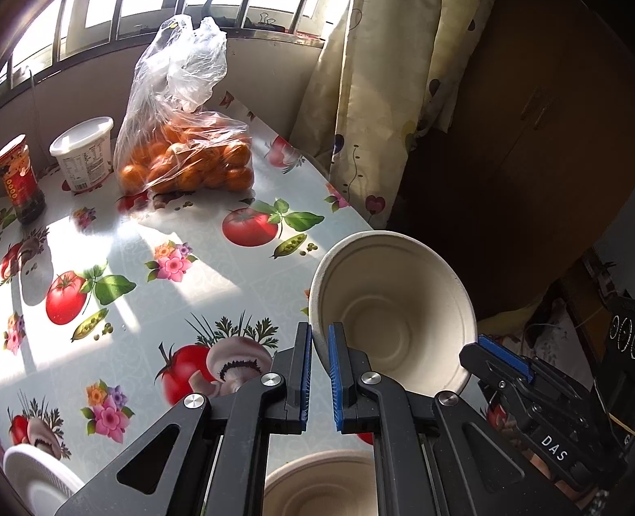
Q: Checking: how far is the tablecloth near 164,237 from my camera right now? (in centimetres)
A: Approx. 25 centimetres
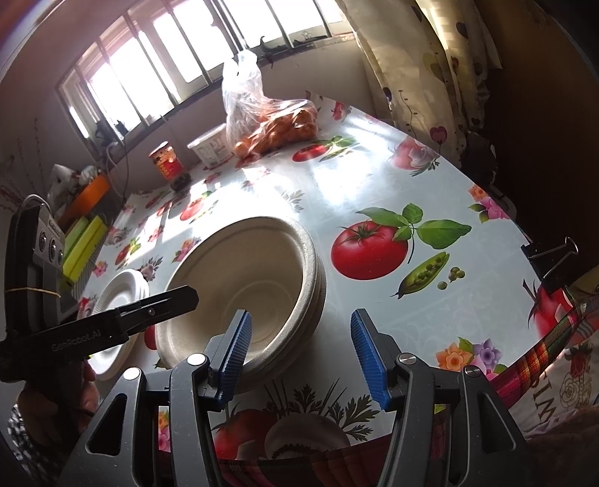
Q: Checking: how far is the spot at 319,173 from my camera right now? (in centimetres)
A: Approx. 32 centimetres
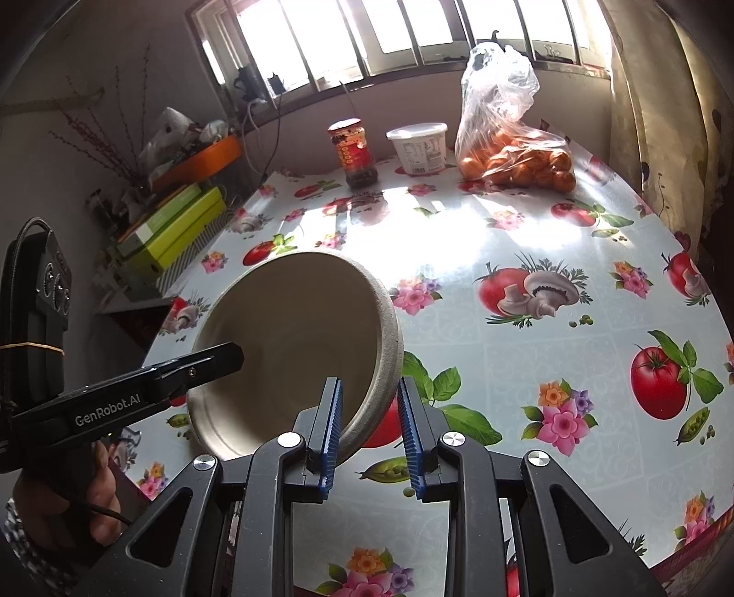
Q: Checking: how far is the table near 504,344 from my camera right now? (in centimetres)
A: Approx. 21 centimetres
